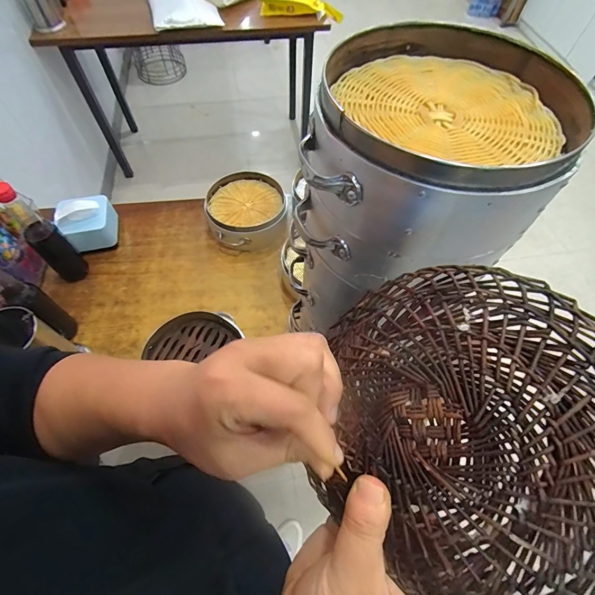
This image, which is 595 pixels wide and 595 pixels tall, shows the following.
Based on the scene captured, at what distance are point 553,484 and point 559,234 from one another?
2.443 meters

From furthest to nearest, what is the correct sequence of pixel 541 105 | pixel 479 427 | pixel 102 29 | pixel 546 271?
1. pixel 546 271
2. pixel 102 29
3. pixel 541 105
4. pixel 479 427

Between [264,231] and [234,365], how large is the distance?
2.072 feet

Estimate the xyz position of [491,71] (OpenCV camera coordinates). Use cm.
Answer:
(17.1, -20.0, 30.0)

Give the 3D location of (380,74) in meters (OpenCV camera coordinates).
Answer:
(0.071, -0.190, 0.290)

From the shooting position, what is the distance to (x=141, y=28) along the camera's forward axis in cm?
133.0

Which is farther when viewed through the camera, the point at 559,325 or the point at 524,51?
the point at 524,51

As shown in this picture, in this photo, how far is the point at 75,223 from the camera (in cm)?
73.3

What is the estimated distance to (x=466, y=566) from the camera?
158 millimetres

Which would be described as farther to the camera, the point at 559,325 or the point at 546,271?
the point at 546,271

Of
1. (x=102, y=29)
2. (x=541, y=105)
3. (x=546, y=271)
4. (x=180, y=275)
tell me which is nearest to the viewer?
(x=541, y=105)

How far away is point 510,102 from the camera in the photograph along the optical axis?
0.275 meters

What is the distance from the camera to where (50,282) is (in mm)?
739

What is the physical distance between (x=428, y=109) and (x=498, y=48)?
0.098 meters

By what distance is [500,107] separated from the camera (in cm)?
27.2

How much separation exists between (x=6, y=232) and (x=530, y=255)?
2.047 metres

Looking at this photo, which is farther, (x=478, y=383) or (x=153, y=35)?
(x=153, y=35)

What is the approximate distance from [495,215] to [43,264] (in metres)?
0.849

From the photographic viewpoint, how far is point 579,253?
76.28 inches

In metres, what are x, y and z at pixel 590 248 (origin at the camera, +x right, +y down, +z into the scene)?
(1.648, -0.275, 1.914)

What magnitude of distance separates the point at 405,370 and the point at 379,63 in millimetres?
269

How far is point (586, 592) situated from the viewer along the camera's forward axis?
136mm

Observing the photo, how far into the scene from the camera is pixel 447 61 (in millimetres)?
305
